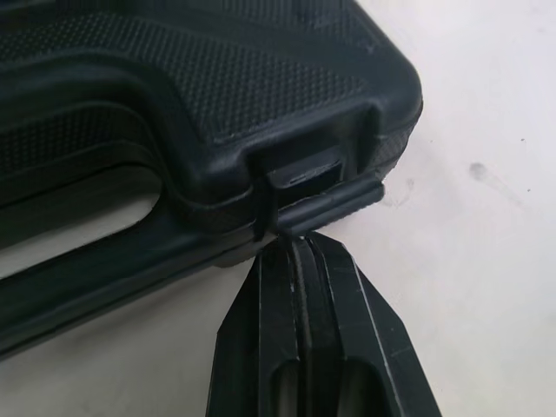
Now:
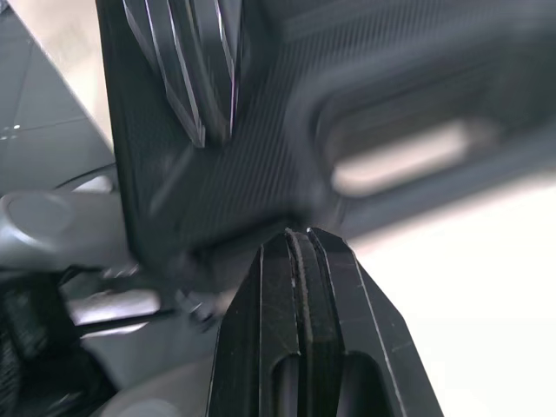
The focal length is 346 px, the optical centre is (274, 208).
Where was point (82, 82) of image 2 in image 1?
out of view
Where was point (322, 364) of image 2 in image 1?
on the gripper
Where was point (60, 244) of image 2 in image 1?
out of view
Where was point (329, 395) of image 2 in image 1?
on the gripper
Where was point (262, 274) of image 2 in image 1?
on the gripper
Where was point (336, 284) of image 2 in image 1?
on the gripper
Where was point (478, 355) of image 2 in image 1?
out of view
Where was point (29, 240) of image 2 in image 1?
out of view
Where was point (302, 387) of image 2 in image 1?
on the gripper
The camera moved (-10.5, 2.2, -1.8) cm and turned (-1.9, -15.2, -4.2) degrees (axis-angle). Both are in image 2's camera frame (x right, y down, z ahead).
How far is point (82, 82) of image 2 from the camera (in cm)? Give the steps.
Same point in image 1: out of view, so can't triangulate
Estimated depth ≈ 21.5 cm
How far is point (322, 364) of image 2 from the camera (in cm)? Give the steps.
Same point in image 1: it moves with the camera, so can't triangulate
Estimated depth ≈ 5.6 cm
